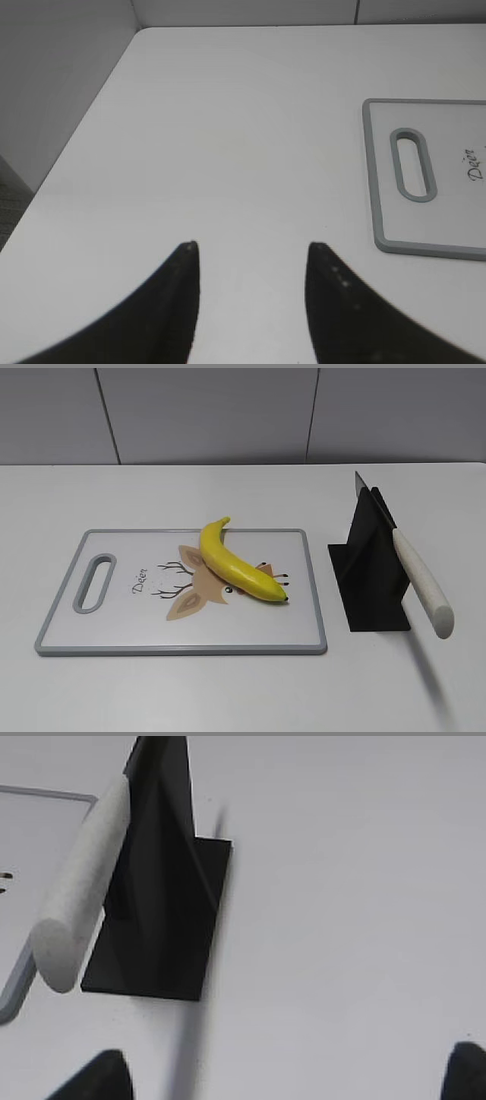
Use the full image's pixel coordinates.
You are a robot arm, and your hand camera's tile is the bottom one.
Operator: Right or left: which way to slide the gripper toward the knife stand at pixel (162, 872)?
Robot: Going by the photo, left.
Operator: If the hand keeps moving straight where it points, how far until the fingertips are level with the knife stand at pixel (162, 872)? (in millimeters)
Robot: 287 mm in the pointing direction.
